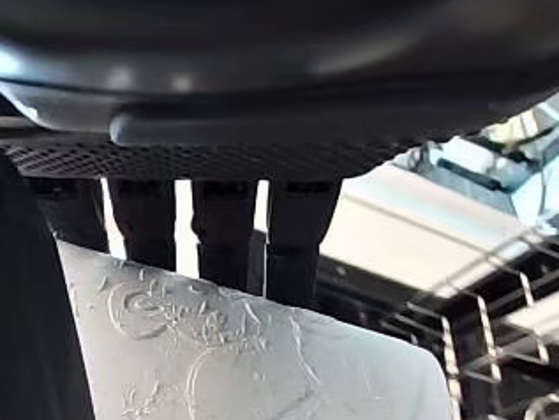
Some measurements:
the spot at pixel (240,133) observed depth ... 0.069 meters.
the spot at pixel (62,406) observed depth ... 0.062 meters.
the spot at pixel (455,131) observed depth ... 0.075 meters.
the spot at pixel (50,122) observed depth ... 0.063 meters.
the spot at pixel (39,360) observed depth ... 0.058 meters.
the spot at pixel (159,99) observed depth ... 0.061 meters.
